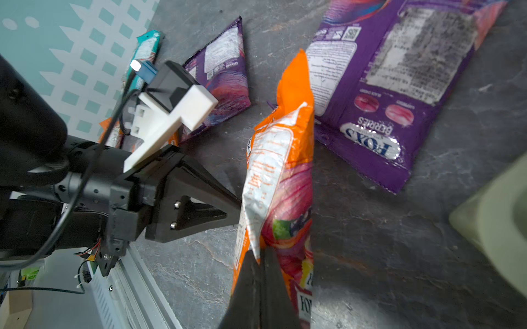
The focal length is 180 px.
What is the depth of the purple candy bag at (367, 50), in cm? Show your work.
Real size ~ 12.3 cm
Edges: (321, 24), (448, 95)
Apparent size = sqrt((448 - 321)**2 + (95 - 24)**2) = 145 px
Depth = focal length * real size / apparent size = 180 * 12.3 / 145 = 15.3 cm
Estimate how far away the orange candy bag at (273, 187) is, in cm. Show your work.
Real size ~ 3.7 cm
Edges: (243, 187), (312, 189)
Apparent size = sqrt((312 - 243)**2 + (189 - 187)**2) = 69 px
Depth = focal length * real size / apparent size = 180 * 3.7 / 69 = 9.7 cm
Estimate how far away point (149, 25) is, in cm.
56.3
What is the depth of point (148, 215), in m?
0.160
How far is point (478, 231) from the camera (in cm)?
9.2
